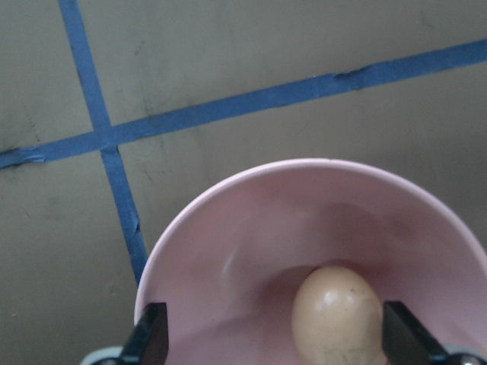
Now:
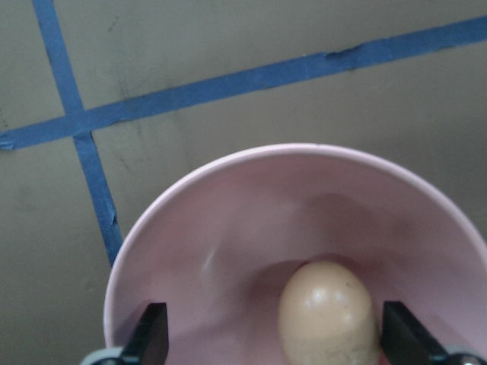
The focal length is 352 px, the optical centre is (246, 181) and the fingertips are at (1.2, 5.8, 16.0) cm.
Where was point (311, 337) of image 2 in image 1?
[322, 337]
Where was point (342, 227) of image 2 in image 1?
[350, 234]
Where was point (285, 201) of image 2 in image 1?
[297, 210]
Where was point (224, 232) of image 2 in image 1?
[241, 239]
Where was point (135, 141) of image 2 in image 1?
[158, 154]
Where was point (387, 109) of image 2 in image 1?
[392, 124]
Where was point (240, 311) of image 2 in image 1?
[256, 313]
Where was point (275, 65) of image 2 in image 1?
[287, 84]
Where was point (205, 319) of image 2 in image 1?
[222, 321]
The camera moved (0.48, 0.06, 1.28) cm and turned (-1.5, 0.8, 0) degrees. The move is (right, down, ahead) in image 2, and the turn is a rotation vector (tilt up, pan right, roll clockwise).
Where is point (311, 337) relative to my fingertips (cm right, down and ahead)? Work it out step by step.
Match in image 1: (322, 337)
Lens distortion: small, but the shift is too small to rely on once the turn is undone
Depth by eye ≈ 13.7 cm
Right of the camera = (x - centre x) * depth / focal length = (311 - 246) * 13.7 / 352 = 2.5 cm
Down from the camera = (y - centre y) * depth / focal length = (337 - 181) * 13.7 / 352 = 6.1 cm
Offset = (right, down, depth) - fingertips = (2.5, 6.1, 13.7) - (1.2, 5.8, 16.0) = (1.3, 0.3, -2.3) cm
If I closed now, would that point be between the fingertips? yes
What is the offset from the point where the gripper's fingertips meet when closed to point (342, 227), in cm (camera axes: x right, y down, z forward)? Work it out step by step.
Match in image 1: (350, 234)
Lens distortion: small
With the camera's turn undone = (350, 234) rotated by (1.5, -0.8, 0) degrees = (344, 224)
Disparity in y = 224 - 227 = -3 px, too small to triangulate
Depth by eye ≈ 15.9 cm
Right of the camera = (x - centre x) * depth / focal length = (342 - 246) * 15.9 / 352 = 4.3 cm
Down from the camera = (y - centre y) * depth / focal length = (227 - 181) * 15.9 / 352 = 2.1 cm
Offset = (right, down, depth) - fingertips = (4.3, 2.1, 15.9) - (1.2, 5.8, 16.0) = (3.1, -3.7, -0.1) cm
If I closed now, would that point be between the fingertips? no
